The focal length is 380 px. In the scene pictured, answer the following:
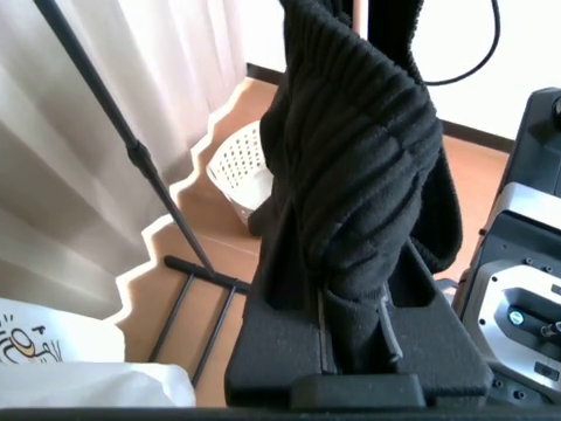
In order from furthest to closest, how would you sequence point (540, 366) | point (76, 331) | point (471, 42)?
point (471, 42), point (76, 331), point (540, 366)

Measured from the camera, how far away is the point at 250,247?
1468 mm

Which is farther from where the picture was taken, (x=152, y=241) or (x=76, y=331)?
(x=152, y=241)

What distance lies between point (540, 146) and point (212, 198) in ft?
4.034

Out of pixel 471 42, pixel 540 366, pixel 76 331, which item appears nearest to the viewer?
pixel 540 366

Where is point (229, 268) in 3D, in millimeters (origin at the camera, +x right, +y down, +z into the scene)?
(-188, 216, 1438)

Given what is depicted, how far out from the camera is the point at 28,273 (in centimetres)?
92.0

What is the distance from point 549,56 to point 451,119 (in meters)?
0.446

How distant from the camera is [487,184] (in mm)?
1590

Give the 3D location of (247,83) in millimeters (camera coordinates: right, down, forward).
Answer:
(-157, -610, 1826)

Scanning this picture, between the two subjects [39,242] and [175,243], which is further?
[175,243]

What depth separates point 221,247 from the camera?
4.849 ft

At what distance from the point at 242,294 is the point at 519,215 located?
103.1 centimetres

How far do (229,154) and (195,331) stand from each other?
2.051 feet

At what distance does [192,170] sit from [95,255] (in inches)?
22.05

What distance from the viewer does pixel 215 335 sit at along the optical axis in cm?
130.4

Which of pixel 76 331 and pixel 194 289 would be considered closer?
pixel 76 331

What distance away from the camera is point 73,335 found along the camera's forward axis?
786 mm

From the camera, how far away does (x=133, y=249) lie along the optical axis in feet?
4.369

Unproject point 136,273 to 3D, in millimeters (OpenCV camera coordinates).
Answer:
(-522, 227, 1408)

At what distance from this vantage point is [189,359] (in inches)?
50.68

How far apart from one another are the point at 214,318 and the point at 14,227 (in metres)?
0.700

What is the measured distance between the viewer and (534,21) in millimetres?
1149
